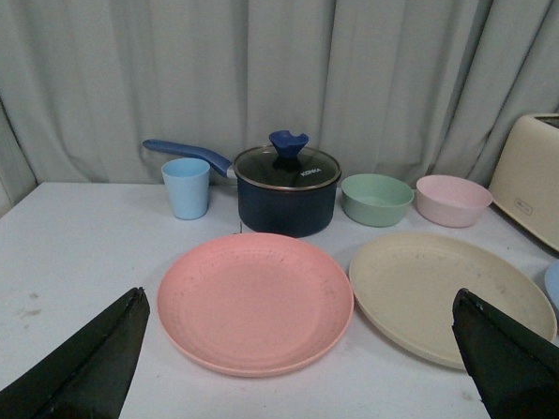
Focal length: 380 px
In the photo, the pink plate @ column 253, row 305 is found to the left of the gripper.
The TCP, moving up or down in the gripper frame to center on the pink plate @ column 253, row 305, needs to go 25.4 cm down.
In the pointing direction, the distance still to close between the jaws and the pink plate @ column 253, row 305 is 25.9 cm.
